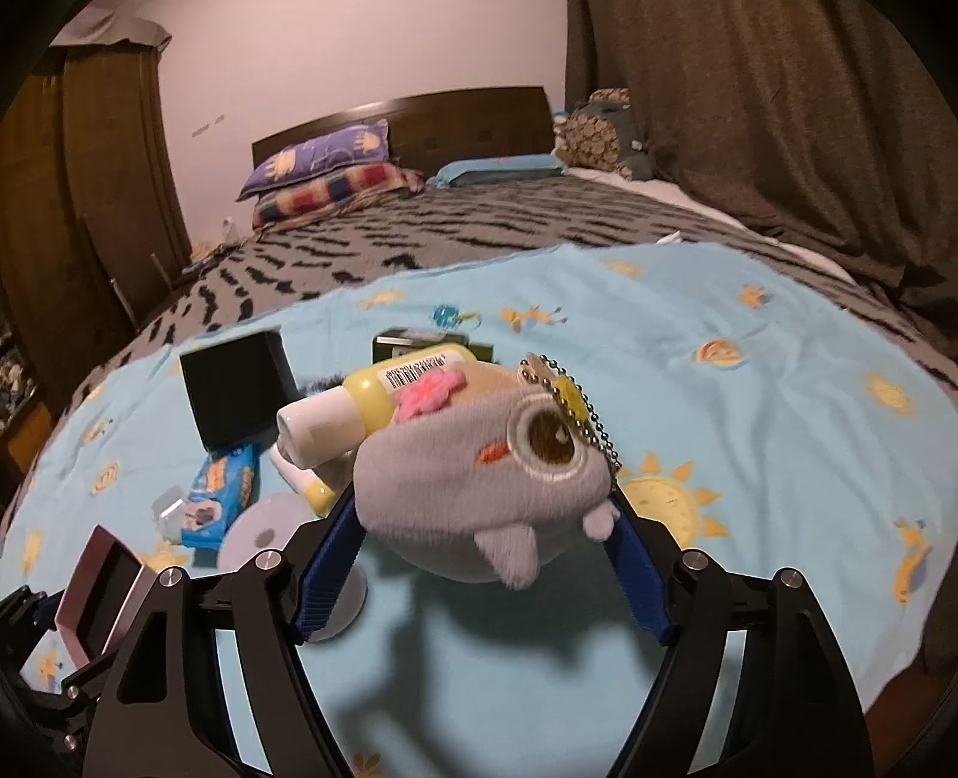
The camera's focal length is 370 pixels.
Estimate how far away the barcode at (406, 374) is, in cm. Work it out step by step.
Actual size ≈ 2.4 cm
Edge pixels: (386, 381), (445, 362)
Size in pixels = sqrt((445 - 386)^2 + (381 - 362)^2) = 62 px
Depth = focal length * actual size / size in pixels = 370 * 2.4 / 62 = 14.3 cm
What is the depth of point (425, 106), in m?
1.339
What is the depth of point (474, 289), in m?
0.378
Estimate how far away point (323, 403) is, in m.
0.119
